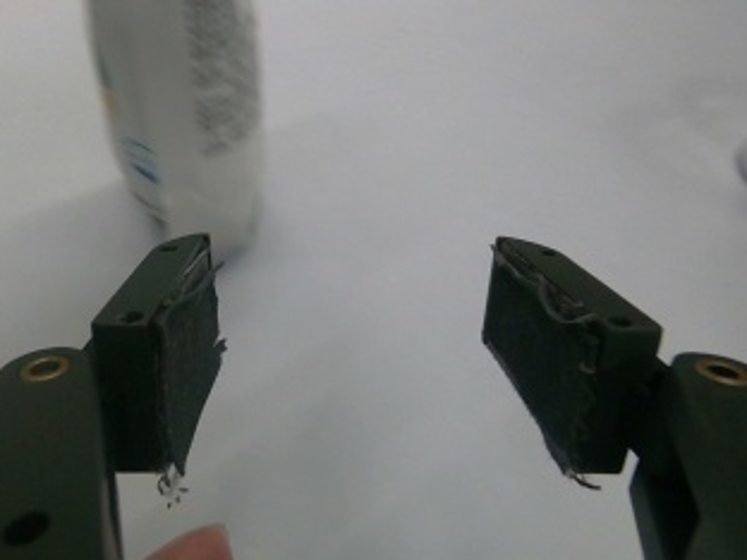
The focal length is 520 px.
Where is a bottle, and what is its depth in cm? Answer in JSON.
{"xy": [175, 56], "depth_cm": 12.7}
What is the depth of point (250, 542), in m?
0.134
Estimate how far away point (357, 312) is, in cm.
18.6
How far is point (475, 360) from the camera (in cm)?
18.1
